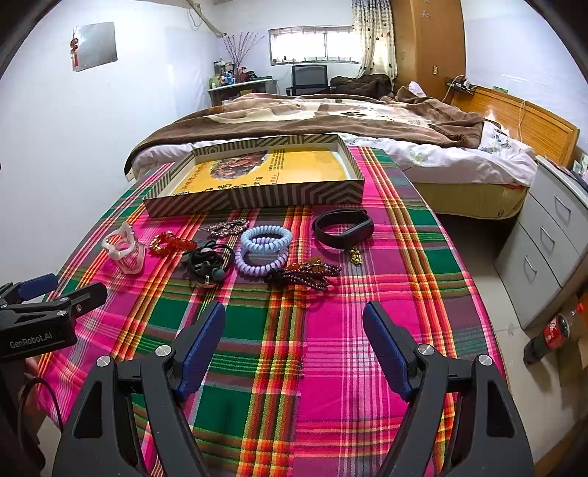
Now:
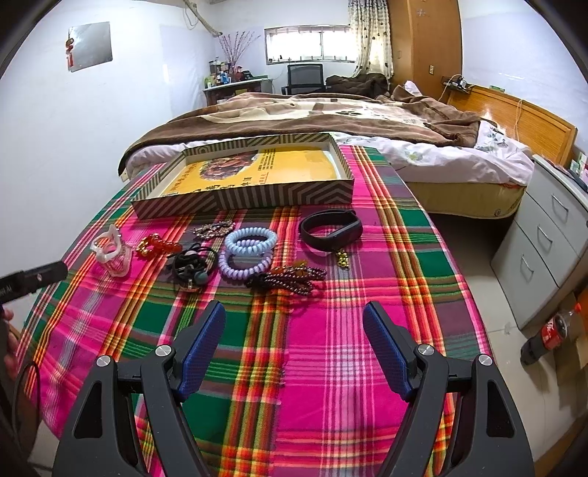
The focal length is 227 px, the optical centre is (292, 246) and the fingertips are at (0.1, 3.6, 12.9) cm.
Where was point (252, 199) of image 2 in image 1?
[265, 198]
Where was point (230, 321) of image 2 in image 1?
[248, 317]
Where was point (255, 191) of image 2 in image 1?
[268, 190]
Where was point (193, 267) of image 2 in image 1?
[209, 264]
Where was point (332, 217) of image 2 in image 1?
[344, 216]
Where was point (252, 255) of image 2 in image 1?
[268, 252]
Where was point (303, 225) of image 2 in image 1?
[317, 223]
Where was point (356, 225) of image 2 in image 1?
[367, 223]
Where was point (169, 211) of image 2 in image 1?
[182, 210]
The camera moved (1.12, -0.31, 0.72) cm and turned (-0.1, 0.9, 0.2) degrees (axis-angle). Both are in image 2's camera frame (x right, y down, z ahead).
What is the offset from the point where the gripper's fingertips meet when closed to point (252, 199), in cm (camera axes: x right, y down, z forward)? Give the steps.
In image 1: (265, 198)
Lens distortion: small
With the camera's turn undone = (265, 198) rotated by (0.1, -0.9, -0.2) degrees = (261, 198)
Shift in x = 261 − 252 = 9 px, too small to triangulate
Estimated depth ≈ 27.8 cm
Right of the camera ≈ -5.0 cm
Down from the camera ≈ -5.9 cm
From the fingertips = (right, down, depth) − fingertips = (-5.0, -5.9, 27.8) − (0.1, 3.6, 12.9) = (-5.1, -9.5, 14.9) cm
Is that point where the fingertips would close? no
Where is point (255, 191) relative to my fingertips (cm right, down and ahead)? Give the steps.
In image 1: (268, 190)
Lens distortion: small
With the camera's turn undone = (268, 190) rotated by (0.1, -0.9, -0.2) degrees = (264, 190)
Shift in x = 264 − 255 = 9 px, too small to triangulate
Estimated depth ≈ 26.9 cm
Right of the camera ≈ -4.5 cm
Down from the camera ≈ -6.7 cm
From the fingertips = (right, down, depth) − fingertips = (-4.5, -6.7, 26.9) − (0.1, 3.6, 12.9) = (-4.6, -10.3, 14.0) cm
Is that point where the fingertips would close? no
